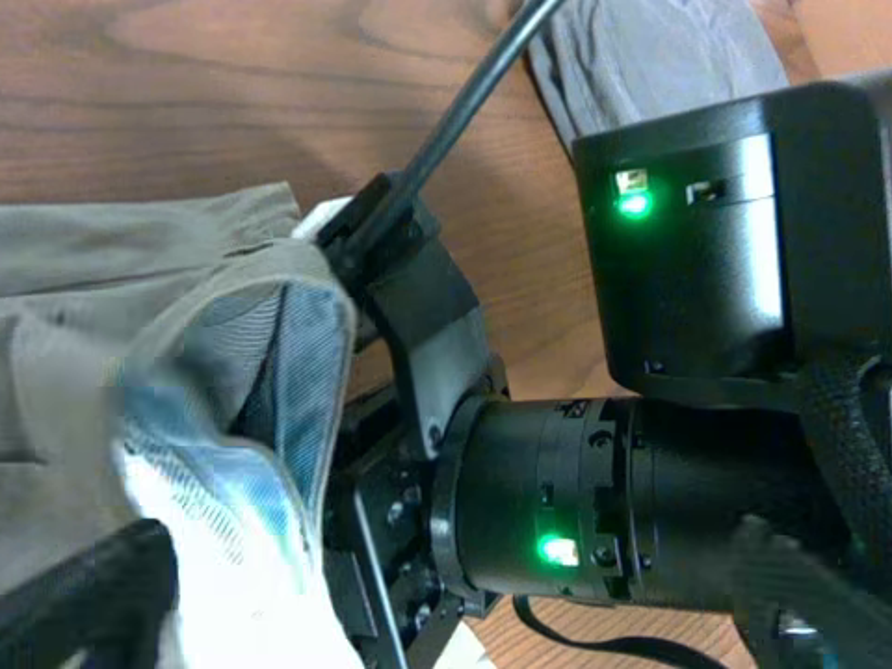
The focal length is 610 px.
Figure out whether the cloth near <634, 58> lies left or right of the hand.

Right.

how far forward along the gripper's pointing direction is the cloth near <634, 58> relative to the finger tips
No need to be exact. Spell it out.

Fifteen inches.

